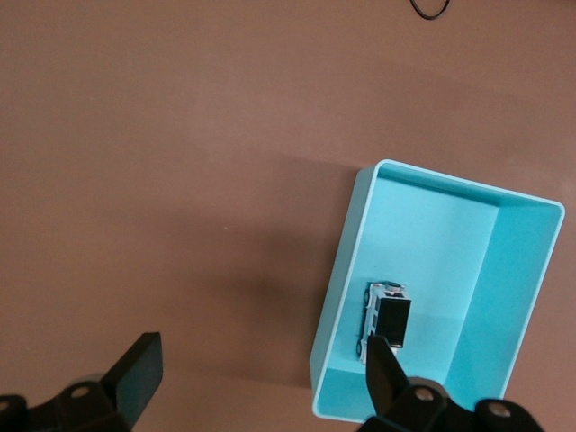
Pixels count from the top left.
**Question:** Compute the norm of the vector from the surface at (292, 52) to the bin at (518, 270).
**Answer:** 41.4 cm

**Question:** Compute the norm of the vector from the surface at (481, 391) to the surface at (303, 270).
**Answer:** 29.1 cm

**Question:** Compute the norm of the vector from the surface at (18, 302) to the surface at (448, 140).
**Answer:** 63.6 cm

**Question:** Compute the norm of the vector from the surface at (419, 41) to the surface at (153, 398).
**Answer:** 62.9 cm

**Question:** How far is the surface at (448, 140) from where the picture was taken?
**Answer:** 49.2 cm

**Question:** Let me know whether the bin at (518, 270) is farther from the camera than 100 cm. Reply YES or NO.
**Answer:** NO

